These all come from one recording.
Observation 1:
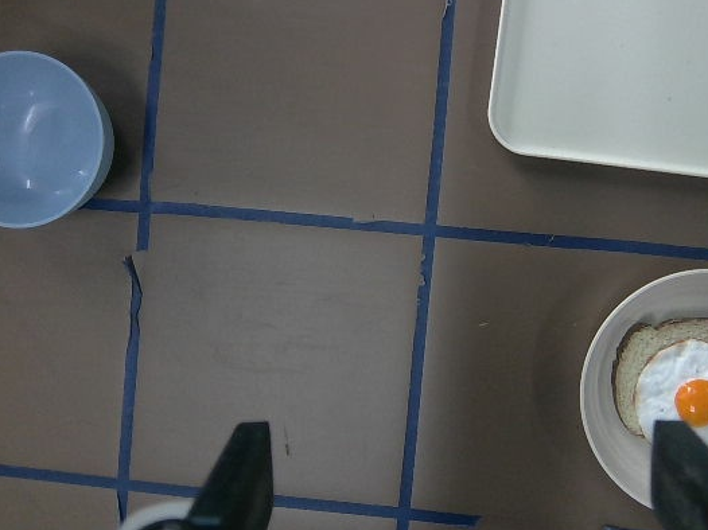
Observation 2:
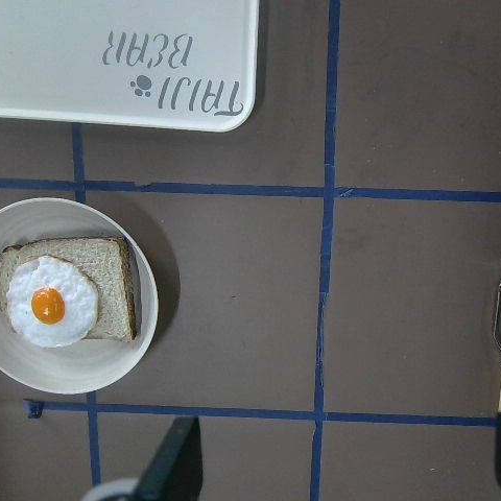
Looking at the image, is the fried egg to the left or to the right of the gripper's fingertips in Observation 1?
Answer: right
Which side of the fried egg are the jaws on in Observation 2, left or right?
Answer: right
